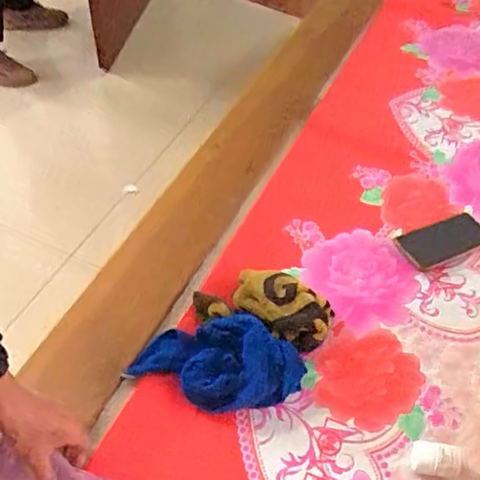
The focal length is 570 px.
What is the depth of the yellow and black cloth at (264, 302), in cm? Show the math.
Opposite edges: (193, 293), (327, 336)
Physical size ≈ 19.7 cm
Apparent size = √((327 − 193)² + (336 − 293)²) = 141 px
Distance = focal length × physical size ÷ apparent size = 570 × 19.7 ÷ 141 = 79.6 cm
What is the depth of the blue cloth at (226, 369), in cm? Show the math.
Opposite edges: (131, 377), (284, 340)
Physical size ≈ 20.4 cm
Apparent size = √((284 − 131)² + (377 − 340)²) = 157 px
Distance = focal length × physical size ÷ apparent size = 570 × 20.4 ÷ 157 = 74.1 cm
